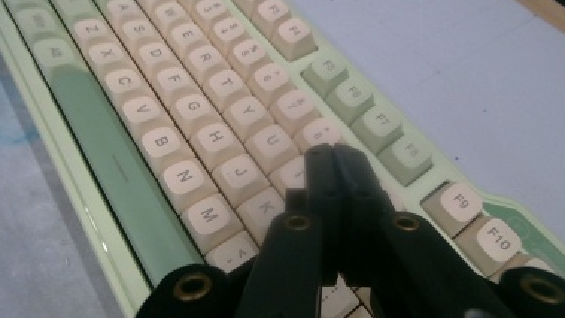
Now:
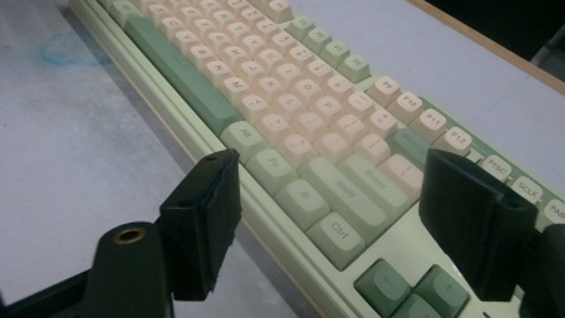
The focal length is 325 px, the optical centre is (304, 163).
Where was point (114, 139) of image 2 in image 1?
[24, 298]
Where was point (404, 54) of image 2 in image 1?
[478, 78]
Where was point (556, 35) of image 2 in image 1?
out of view
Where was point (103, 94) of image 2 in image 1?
[23, 201]
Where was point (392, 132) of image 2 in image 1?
hidden
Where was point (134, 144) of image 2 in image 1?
[56, 304]
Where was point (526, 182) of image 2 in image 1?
out of view
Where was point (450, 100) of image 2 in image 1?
[545, 165]
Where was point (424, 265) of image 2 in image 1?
out of view
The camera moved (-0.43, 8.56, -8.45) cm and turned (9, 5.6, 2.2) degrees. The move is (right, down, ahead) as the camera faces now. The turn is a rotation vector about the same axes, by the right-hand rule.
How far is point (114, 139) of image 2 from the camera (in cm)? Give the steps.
In image 1: (24, 298)
Lens distortion: small
Without the rotation = (24, 298) rotated by (-9, -5.6, -2.2) degrees = (-60, 395)
Shift in y = 395 - 139 = 256 px
Pixels from centre = 395 - 163 = 232 px
Depth = (focal length · move down - pixels from centre · move ahead) / shift = (325 · 8.56 - 232 · (-8.45)) / 256 = (2782 - (-1960.4)) / 256 = 4742.4 / 256 = 18.5 cm
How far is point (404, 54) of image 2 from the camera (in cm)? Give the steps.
In image 1: (478, 78)
Lens distortion: small
Without the rotation = (478, 78) rotated by (-9, -5.6, -2.2) degrees = (433, 128)
Shift in y = 128 - 54 = 74 px
Pixels from centre = 128 - 163 = -35 px
Depth = (focal length · move down - pixels from centre · move ahead) / shift = (325 · 8.56 - (-35) · (-8.45)) / 74 = (2782 - 295.75) / 74 = 2486.25 / 74 = 33.6 cm
